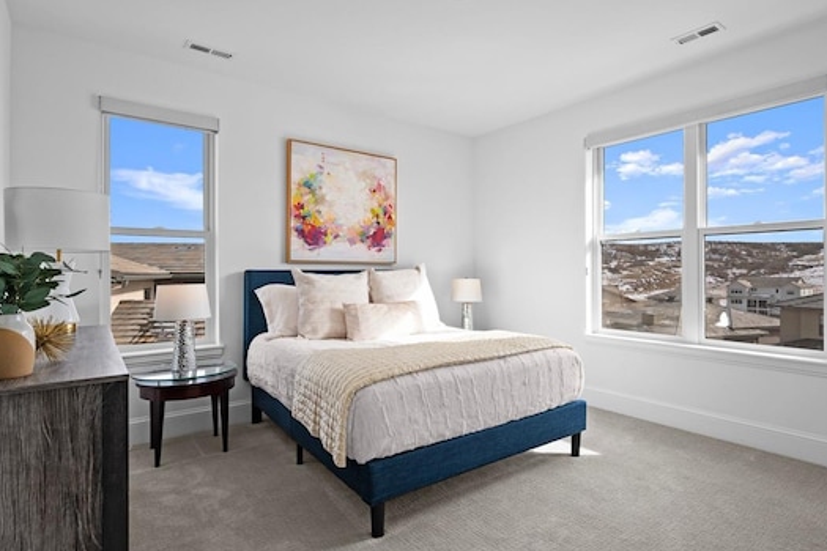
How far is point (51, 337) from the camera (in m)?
1.543
